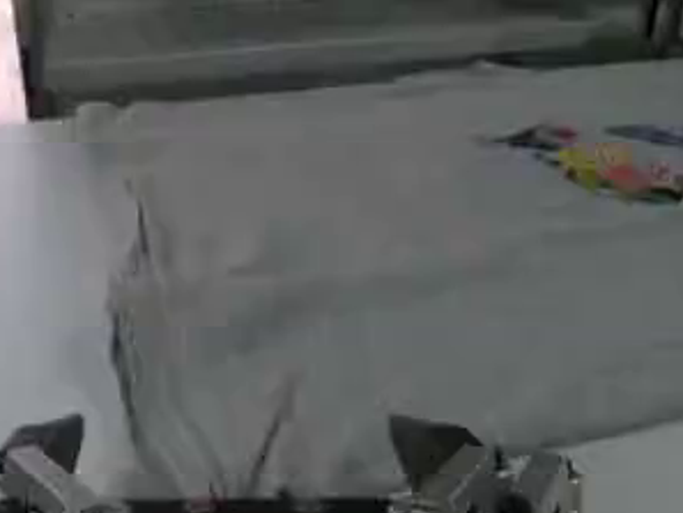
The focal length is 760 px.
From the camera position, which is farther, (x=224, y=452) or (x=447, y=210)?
(x=447, y=210)

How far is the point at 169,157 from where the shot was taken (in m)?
0.48

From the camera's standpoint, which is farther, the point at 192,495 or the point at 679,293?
the point at 679,293

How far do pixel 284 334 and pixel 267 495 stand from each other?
85mm

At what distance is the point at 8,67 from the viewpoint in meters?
1.54

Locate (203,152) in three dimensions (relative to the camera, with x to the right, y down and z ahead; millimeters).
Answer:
(-92, -68, 493)

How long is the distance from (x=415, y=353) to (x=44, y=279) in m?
0.17

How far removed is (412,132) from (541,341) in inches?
10.39

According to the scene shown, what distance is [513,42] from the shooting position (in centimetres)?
128.3

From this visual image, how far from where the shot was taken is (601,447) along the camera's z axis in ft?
0.85

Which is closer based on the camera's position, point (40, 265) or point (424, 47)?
point (40, 265)

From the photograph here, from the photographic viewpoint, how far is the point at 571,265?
0.37m

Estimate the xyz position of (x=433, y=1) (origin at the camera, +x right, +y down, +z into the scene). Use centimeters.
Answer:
(16.7, -48.4, 148.6)

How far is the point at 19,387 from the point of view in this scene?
0.27 metres

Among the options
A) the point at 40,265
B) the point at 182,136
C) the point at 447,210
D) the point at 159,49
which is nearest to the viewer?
the point at 40,265

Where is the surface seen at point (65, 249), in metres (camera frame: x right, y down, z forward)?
(-0.140, -0.003, 0.367)

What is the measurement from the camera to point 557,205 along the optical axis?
434 mm

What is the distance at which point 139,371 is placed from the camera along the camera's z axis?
0.918 ft

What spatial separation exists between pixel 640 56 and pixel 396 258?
1072 mm

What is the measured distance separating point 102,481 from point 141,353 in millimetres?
69

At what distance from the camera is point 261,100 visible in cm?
60.9

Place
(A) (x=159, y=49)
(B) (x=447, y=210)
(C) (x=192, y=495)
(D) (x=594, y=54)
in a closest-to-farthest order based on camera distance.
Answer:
1. (C) (x=192, y=495)
2. (B) (x=447, y=210)
3. (A) (x=159, y=49)
4. (D) (x=594, y=54)

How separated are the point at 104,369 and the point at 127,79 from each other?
2.893 feet
